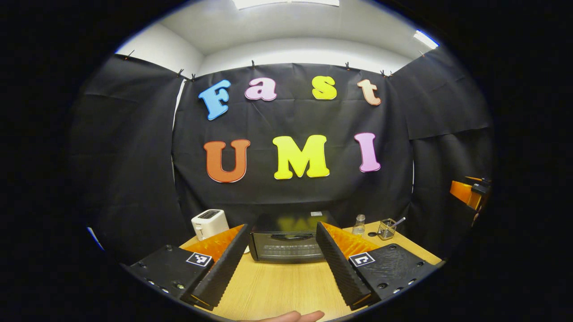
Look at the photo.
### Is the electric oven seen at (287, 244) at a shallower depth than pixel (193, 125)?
Yes

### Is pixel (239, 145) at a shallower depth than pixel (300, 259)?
No

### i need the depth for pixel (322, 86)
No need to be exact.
92 cm

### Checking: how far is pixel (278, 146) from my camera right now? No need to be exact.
92 cm

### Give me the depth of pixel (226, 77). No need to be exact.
90 cm

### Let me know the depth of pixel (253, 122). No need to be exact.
91 cm

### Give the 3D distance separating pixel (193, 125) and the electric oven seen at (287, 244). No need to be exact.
105 cm

